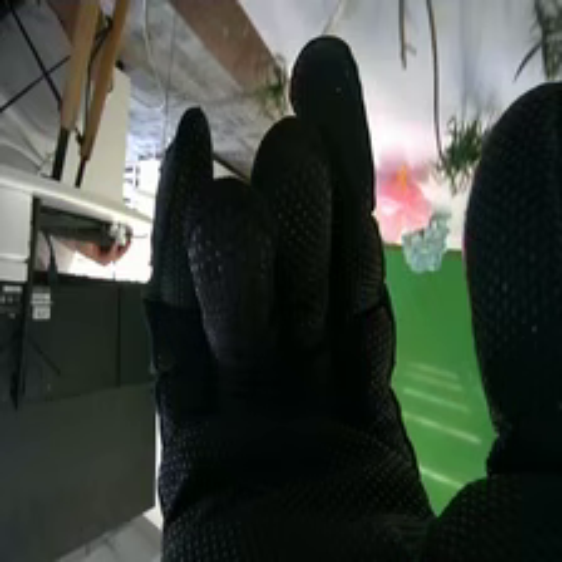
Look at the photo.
Which has more distance from the camera: the point at 81,430 or the point at 146,166? Answer in a sentence.
Answer:
The point at 146,166 is farther.
Estimate depth: the point at 109,495. Answer in a sentence.
Answer:
I'd say 25 in.
So how far away from us is the point at 1,292 in this picture? Tell me briefly.
Answer:
20 in.
How far off is the point at 61,500 from whoever took this picture? Tell me briefly.
Answer:
23 in or so.
Of the point at 28,297 and the point at 84,314, which is a longer way from the camera? Answer in a sentence.
Answer:
The point at 84,314 lies farther out.
